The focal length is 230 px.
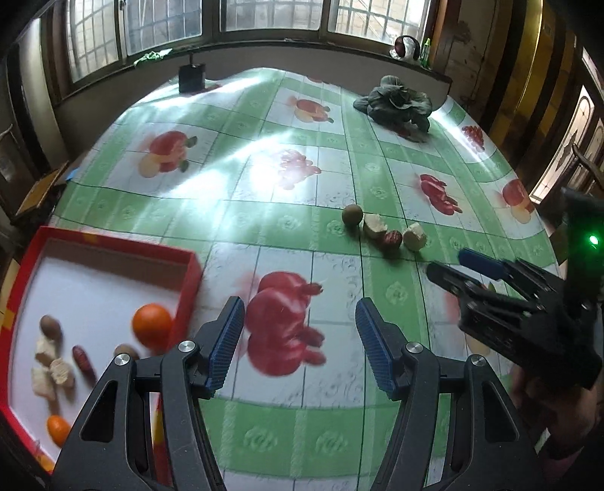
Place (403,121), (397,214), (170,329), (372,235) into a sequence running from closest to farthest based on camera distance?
1. (170,329)
2. (372,235)
3. (397,214)
4. (403,121)

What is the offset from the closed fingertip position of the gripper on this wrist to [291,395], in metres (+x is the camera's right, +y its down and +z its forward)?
(-0.005, 0.070, 0.010)

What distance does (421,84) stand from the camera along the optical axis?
961 mm

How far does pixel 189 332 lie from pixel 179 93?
44.4 cm

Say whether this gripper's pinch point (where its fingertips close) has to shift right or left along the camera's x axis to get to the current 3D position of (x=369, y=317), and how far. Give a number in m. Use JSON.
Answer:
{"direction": "right", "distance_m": 0.032}

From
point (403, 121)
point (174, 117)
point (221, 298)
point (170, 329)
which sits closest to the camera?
point (170, 329)

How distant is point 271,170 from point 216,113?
16.5 centimetres

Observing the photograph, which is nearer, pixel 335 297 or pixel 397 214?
pixel 335 297

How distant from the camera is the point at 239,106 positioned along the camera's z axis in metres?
0.345

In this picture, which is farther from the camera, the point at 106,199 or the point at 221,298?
the point at 106,199

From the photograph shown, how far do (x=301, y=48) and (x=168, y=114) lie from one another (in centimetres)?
99.4

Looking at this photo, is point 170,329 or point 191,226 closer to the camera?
point 170,329

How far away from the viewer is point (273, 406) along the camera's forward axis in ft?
0.442

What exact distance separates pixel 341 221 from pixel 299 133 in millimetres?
202

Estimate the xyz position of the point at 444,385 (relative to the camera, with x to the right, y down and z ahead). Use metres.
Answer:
(0.051, 0.049, 0.059)

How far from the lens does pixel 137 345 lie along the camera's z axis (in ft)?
0.466

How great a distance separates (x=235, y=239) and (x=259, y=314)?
79 mm

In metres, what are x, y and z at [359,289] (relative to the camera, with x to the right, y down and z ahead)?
(0.052, 0.037, 0.196)

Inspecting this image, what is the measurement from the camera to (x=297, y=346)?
163 mm

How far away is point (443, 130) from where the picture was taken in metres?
0.443

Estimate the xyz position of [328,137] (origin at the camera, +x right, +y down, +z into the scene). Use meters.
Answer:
(0.049, -0.181, 0.354)

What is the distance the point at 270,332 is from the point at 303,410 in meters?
0.065

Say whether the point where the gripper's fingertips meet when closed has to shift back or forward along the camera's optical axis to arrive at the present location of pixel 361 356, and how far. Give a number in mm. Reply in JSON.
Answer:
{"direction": "forward", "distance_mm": 31}

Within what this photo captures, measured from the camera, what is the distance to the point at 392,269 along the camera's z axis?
211 mm

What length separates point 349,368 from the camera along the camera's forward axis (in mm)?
155

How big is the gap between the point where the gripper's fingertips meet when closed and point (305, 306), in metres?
0.055

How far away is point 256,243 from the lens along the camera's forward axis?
217 millimetres
